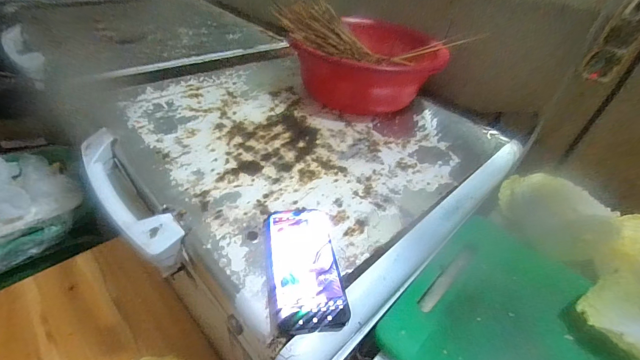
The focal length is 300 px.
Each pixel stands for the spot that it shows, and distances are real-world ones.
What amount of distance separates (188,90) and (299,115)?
26.2 cm

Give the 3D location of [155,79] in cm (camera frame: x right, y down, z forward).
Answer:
(-37.8, -23.0, 68.7)

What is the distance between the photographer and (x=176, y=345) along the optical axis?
0.622 m

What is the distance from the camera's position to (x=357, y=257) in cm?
38.9

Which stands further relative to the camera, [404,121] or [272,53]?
[272,53]

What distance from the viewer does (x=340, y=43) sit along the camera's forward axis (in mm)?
715

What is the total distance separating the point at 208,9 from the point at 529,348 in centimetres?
133.8

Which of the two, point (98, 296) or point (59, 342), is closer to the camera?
point (59, 342)

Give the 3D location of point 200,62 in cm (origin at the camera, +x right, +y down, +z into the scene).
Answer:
(-31.3, -30.8, 79.0)

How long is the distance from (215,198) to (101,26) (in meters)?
0.858

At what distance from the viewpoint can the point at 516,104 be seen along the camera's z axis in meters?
0.688

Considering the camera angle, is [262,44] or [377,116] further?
[262,44]

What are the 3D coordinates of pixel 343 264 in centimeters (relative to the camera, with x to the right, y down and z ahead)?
(2.9, 10.5, 37.9)

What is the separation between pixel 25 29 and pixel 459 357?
129.1cm

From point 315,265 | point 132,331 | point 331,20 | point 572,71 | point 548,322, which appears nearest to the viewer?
point 315,265

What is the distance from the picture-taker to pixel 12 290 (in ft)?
2.200

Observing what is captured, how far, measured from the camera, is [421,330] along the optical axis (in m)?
0.398

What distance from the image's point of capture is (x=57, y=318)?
0.635 meters

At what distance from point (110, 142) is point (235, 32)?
2.138ft

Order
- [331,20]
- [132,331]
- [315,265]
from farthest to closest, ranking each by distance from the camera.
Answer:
1. [331,20]
2. [132,331]
3. [315,265]

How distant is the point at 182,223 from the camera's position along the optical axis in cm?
40.1

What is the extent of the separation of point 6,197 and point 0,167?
0.351 feet

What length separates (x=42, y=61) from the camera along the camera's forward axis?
733mm
